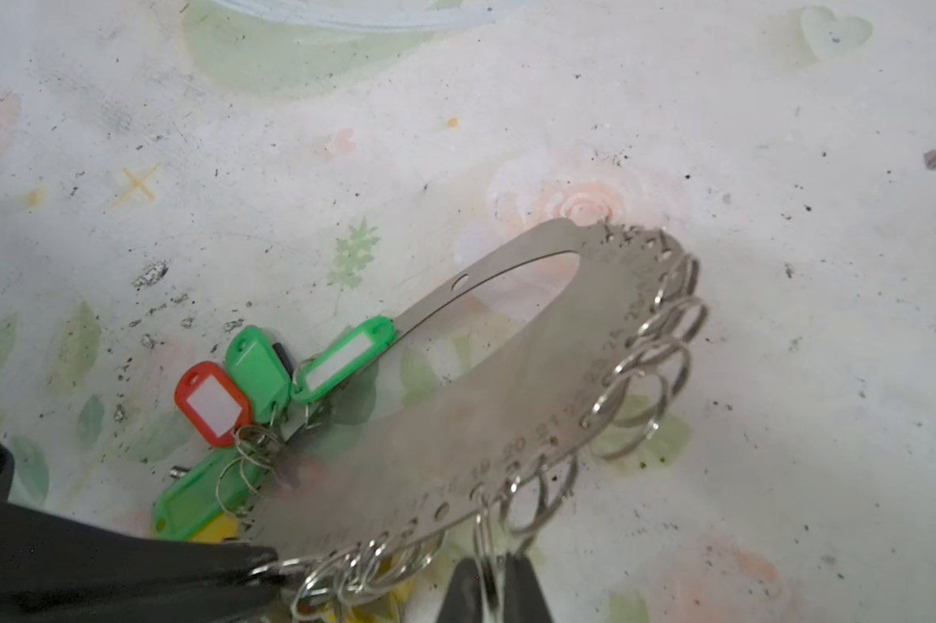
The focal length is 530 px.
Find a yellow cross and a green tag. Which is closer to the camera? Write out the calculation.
Yellow cross: at (135, 180), depth ≈ 29.6 cm
Green tag: at (356, 349), depth ≈ 21.9 cm
Comparison: 21.9 < 29.6
Answer: green tag
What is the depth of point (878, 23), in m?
0.27
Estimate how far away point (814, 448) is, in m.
0.19
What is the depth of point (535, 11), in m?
0.30
